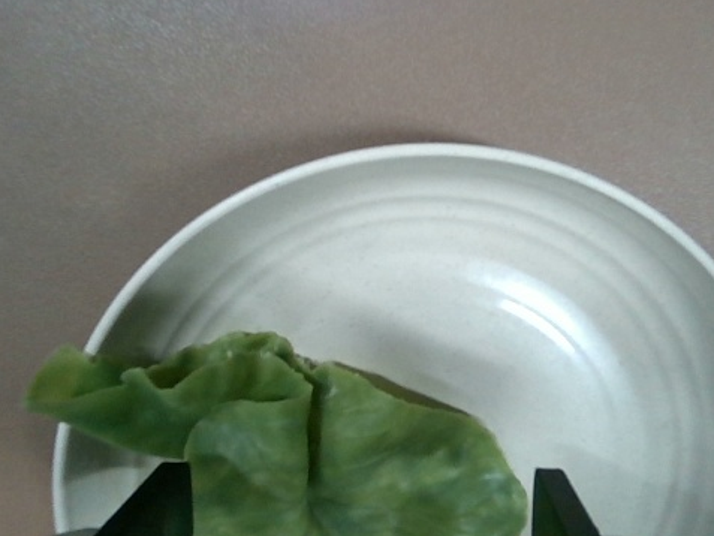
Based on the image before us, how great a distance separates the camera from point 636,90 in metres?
0.15

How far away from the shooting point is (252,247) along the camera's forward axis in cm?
15.2

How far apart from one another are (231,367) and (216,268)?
0.084 ft

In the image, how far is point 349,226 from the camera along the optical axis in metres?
0.15

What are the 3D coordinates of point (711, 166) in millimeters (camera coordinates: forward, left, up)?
(157, -101, 29)

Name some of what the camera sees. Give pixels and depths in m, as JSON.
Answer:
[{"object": "lettuce", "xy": [322, 485], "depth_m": 0.154}, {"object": "beige plate", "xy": [590, 316], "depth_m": 0.160}]

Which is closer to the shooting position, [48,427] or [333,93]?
[333,93]

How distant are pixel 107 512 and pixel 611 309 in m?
0.15

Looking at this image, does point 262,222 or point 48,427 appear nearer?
point 262,222

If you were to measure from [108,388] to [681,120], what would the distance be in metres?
0.17

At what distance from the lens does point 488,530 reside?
148mm

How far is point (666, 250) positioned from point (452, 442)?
0.07 metres

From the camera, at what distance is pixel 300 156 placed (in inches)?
6.36

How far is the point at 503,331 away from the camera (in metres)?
0.16

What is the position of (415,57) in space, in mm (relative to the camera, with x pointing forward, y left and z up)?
(155, -16, 56)

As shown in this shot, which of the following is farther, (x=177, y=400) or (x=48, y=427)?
(x=48, y=427)

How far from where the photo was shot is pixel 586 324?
161 millimetres

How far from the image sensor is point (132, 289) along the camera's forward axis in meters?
0.15
